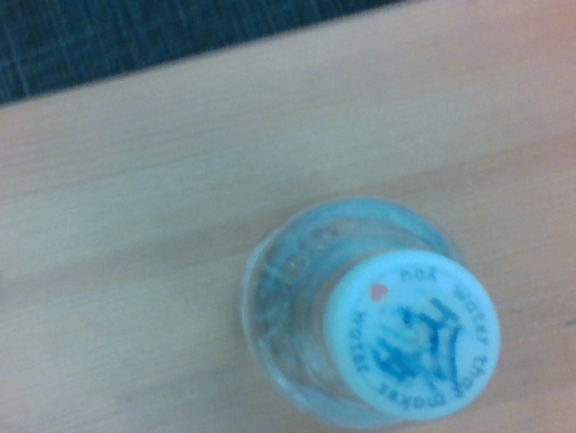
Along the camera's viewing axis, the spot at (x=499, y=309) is 377 mm out.
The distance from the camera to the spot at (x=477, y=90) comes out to 381 mm.
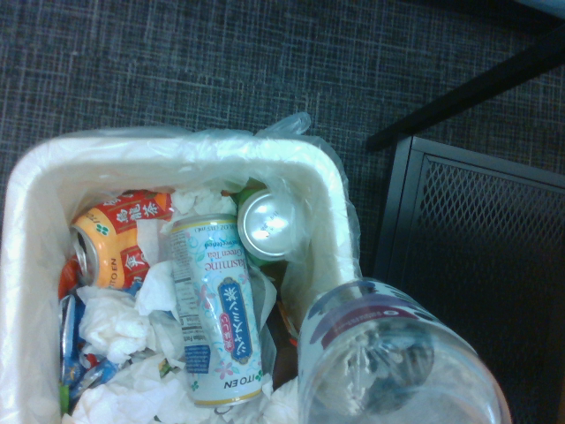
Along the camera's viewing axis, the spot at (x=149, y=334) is 471 mm out.
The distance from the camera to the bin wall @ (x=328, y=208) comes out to 404 mm.
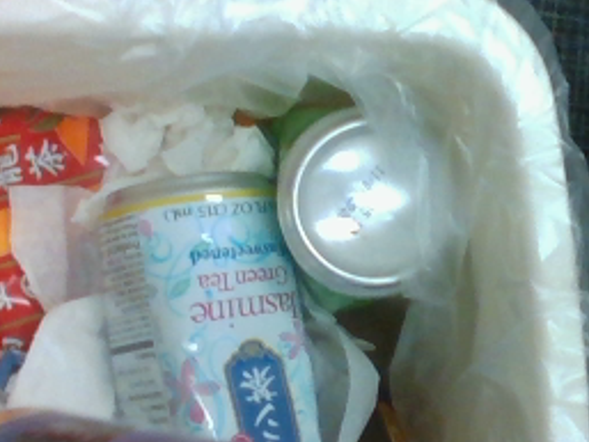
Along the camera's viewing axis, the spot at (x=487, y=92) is 395 mm out.
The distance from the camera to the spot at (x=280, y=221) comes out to 442 mm.
